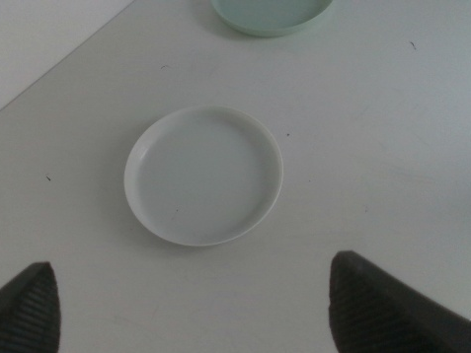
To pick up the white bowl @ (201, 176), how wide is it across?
190 millimeters
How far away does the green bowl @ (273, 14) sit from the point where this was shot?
678 millimeters
